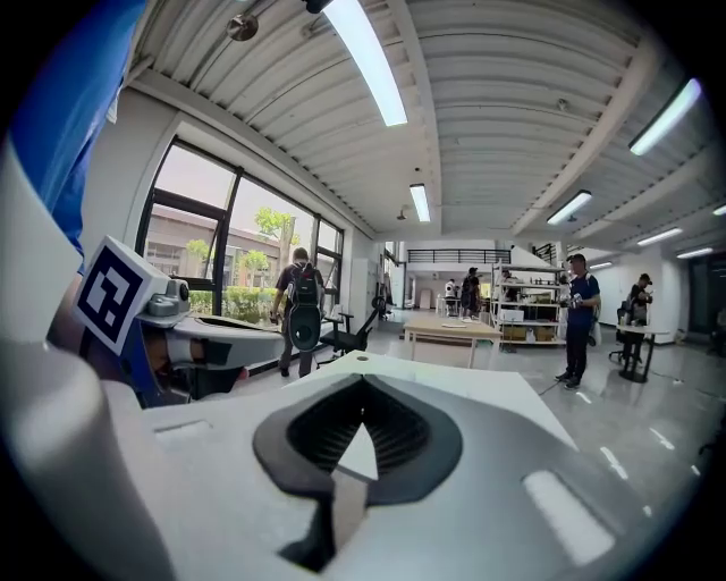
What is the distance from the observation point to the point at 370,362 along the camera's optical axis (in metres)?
0.745

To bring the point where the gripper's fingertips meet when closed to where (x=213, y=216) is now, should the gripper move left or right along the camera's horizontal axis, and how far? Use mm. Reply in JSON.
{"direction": "left", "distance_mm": 1694}

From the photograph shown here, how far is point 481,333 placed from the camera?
144.0cm

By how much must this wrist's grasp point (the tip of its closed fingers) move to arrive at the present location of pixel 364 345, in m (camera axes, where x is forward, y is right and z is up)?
(2.052, 0.009, -0.671)

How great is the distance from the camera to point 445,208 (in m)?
3.103

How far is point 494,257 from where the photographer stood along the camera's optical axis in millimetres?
5036

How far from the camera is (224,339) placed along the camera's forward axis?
11.2 cm

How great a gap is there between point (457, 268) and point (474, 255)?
777 millimetres

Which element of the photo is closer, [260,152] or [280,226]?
[260,152]

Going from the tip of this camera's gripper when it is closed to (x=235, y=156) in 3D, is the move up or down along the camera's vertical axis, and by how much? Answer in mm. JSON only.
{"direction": "up", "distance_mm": 1594}

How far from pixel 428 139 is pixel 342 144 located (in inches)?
40.58

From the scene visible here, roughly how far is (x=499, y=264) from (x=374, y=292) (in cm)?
291.0

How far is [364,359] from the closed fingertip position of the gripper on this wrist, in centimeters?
72.7

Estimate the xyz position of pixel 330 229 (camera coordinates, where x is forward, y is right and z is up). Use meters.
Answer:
(3.622, -0.749, 1.332)

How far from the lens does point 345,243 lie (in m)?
3.829

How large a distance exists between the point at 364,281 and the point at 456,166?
264.3cm

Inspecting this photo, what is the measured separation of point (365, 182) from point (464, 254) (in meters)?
4.380

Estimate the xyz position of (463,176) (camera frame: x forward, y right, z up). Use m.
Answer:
(2.057, 1.470, 1.690)

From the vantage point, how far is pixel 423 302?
19.217 ft

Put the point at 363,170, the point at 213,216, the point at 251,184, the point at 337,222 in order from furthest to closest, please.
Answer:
the point at 337,222 → the point at 363,170 → the point at 251,184 → the point at 213,216

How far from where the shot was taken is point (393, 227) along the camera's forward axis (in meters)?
4.435

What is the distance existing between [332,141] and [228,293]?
224.6 cm

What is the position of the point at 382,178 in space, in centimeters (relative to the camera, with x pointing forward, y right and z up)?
(239.7, 28.8, 174.7)

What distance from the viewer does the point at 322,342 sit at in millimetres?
2075

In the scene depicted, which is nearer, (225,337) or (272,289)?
(225,337)

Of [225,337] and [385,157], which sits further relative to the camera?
[385,157]

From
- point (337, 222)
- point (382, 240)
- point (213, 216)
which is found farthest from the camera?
point (382, 240)
